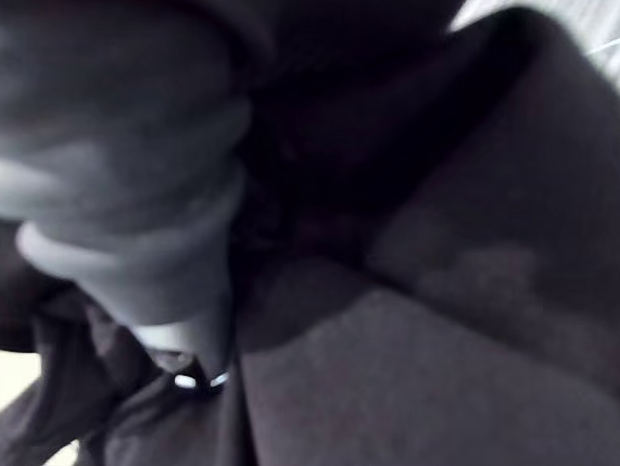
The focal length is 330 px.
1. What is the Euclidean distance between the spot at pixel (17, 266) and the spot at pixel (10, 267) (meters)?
0.002
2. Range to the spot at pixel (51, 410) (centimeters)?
8.6
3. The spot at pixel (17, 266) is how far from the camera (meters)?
0.074
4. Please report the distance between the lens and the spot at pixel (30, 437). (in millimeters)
86
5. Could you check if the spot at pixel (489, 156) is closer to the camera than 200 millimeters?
yes
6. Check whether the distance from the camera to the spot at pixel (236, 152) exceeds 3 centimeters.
yes
